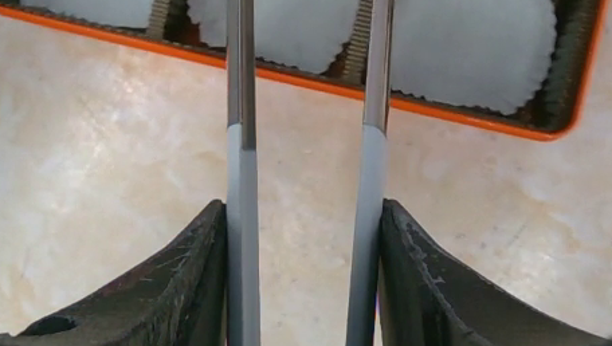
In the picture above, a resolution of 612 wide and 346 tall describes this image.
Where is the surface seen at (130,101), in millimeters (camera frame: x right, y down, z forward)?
(-105, -44, 350)

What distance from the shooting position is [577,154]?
31.5 cm

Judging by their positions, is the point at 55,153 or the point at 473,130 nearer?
the point at 473,130

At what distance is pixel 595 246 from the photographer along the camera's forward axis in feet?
1.04

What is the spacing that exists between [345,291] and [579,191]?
0.14m

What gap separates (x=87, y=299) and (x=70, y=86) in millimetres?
298

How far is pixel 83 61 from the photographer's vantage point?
0.35 meters

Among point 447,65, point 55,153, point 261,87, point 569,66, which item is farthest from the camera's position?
point 55,153

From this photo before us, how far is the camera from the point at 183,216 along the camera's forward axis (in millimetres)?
351

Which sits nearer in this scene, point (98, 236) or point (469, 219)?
point (469, 219)

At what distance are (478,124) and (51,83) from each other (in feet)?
0.83

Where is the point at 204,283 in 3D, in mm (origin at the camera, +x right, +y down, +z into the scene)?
(-17, 18, 98)

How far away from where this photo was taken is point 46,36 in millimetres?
354

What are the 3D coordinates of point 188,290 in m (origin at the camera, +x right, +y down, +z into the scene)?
(-0.018, 0.018, 0.091)

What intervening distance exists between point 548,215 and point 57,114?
29.5 cm

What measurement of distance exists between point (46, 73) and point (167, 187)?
10.3cm

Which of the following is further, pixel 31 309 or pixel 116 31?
pixel 31 309

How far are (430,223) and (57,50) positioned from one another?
0.809ft

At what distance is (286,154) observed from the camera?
0.34m

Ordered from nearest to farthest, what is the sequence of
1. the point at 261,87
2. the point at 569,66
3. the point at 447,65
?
the point at 569,66 < the point at 447,65 < the point at 261,87

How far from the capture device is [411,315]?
0.294 ft

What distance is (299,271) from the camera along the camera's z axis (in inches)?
13.54

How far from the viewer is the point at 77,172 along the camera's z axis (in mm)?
359
